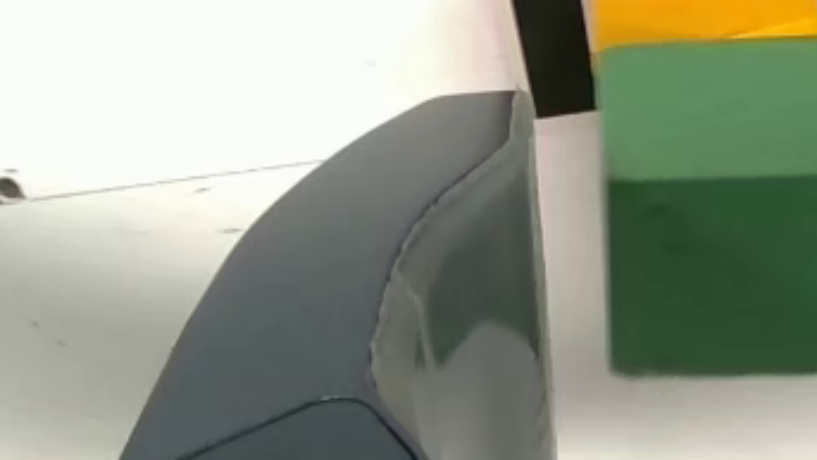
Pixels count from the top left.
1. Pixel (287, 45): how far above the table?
0 millimetres
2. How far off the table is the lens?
223 millimetres
